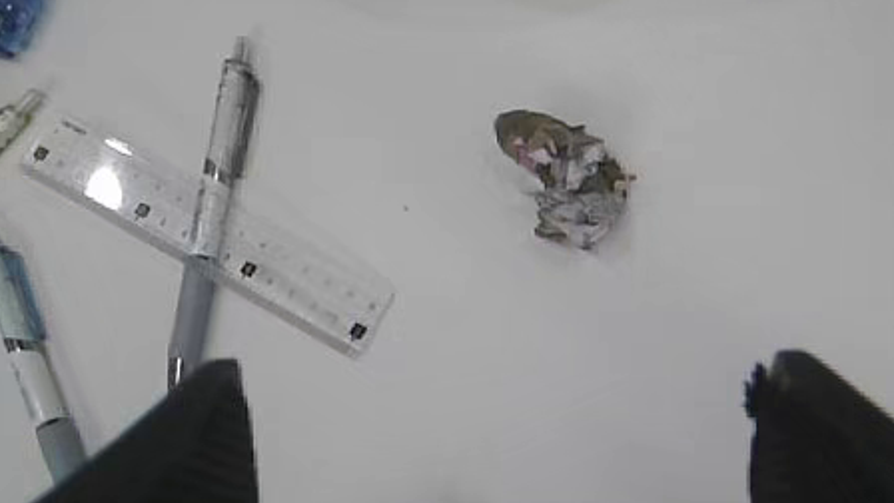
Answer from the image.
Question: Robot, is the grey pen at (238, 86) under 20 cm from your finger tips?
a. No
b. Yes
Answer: a

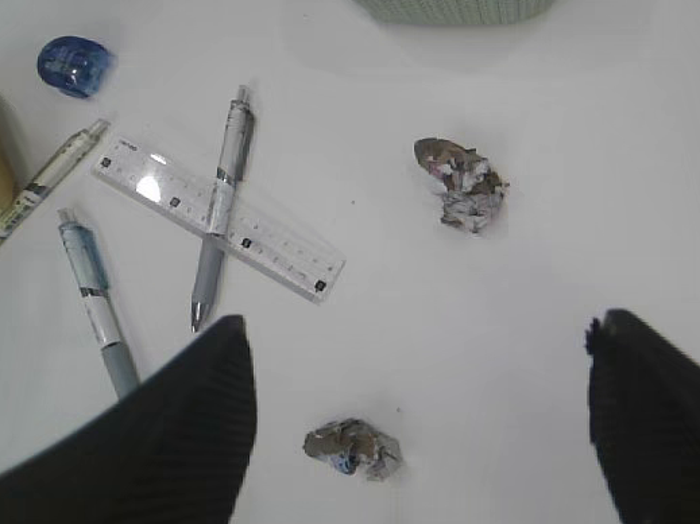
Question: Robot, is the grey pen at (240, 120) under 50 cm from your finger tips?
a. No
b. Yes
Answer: b

